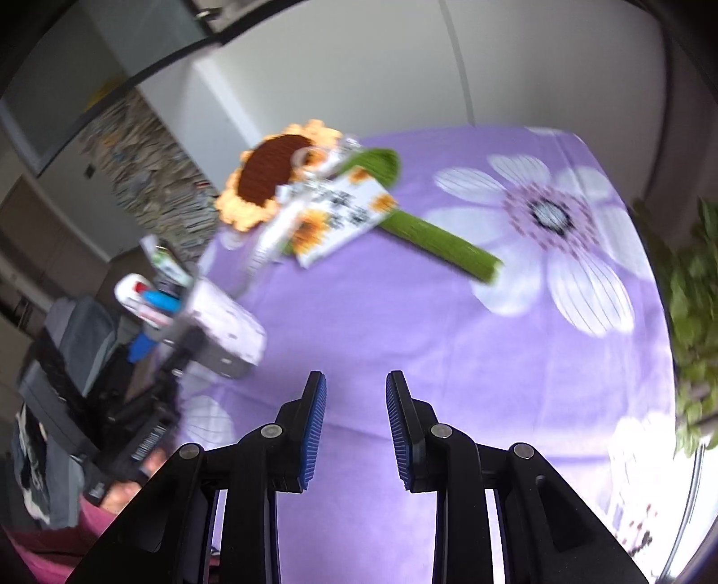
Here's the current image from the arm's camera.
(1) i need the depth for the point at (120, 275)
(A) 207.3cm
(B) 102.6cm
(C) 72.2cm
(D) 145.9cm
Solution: (A) 207.3cm
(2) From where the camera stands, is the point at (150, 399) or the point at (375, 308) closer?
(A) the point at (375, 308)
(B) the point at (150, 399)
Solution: (B) the point at (150, 399)
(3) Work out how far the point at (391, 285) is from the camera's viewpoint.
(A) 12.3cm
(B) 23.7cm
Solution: (B) 23.7cm
